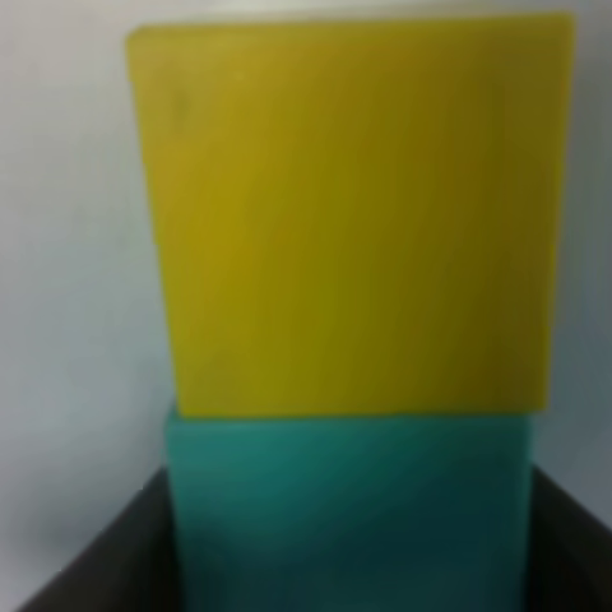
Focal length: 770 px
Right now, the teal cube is 3 cm from the gripper tips.
